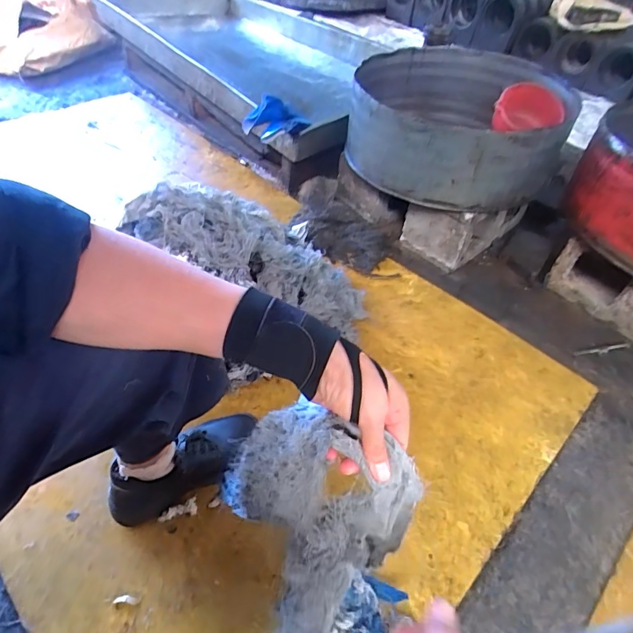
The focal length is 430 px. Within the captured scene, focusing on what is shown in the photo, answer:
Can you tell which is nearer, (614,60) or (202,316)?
(202,316)

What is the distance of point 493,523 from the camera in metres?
0.713

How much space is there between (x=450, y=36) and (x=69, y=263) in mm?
1918

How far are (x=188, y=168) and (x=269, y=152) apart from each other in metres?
0.293

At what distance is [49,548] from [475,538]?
0.676 m

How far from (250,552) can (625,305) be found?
96.0 cm

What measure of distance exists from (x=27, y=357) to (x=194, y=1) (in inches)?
103.69

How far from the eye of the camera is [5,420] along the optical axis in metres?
0.344

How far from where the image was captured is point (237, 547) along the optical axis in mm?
673

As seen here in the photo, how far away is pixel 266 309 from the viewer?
1.078ft

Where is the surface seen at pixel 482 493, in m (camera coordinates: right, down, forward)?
(0.291, 0.310, 0.751)

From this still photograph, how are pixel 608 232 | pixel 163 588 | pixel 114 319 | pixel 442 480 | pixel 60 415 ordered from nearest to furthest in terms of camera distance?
pixel 114 319 < pixel 60 415 < pixel 163 588 < pixel 442 480 < pixel 608 232

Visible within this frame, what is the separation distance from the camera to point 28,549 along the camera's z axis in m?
0.658

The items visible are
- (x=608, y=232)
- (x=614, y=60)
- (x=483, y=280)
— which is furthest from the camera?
(x=614, y=60)

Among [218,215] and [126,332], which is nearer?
[126,332]

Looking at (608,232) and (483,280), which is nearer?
(608,232)

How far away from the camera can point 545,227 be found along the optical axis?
123.0 centimetres

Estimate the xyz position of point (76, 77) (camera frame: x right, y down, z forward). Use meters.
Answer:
(-1.078, -1.076, 1.921)

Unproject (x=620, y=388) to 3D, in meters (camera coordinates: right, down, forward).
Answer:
(0.649, 0.153, 0.911)

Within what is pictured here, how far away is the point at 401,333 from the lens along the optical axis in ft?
3.250

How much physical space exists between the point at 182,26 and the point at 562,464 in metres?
2.466

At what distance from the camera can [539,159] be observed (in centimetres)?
92.9

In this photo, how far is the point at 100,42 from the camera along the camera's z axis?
2161mm
